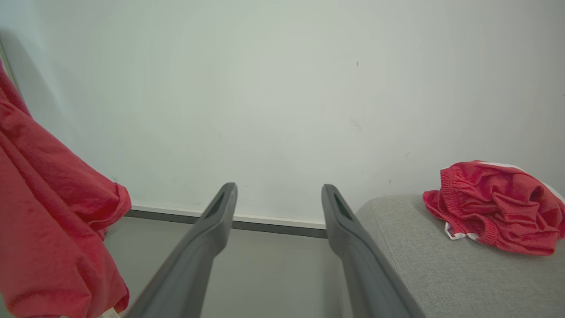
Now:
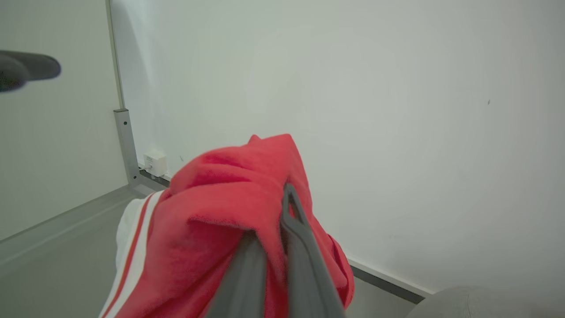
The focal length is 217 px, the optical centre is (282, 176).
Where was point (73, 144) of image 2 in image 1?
out of view
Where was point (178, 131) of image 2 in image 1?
[105, 152]
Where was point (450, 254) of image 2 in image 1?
[370, 194]
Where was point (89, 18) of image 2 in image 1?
out of view
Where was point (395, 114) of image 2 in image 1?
[296, 91]
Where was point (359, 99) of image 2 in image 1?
[265, 84]
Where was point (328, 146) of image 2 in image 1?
[252, 131]
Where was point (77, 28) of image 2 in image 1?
out of view
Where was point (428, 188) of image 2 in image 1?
[337, 145]
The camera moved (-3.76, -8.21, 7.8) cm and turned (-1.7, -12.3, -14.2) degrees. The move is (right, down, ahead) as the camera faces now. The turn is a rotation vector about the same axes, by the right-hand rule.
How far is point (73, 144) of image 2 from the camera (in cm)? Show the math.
In image 1: out of view, so can't triangulate
Estimated depth ≈ 64.7 cm
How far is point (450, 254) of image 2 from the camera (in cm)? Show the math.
In image 1: (370, 194)
Lens distortion: too large to triangulate
Estimated depth ≈ 57.1 cm
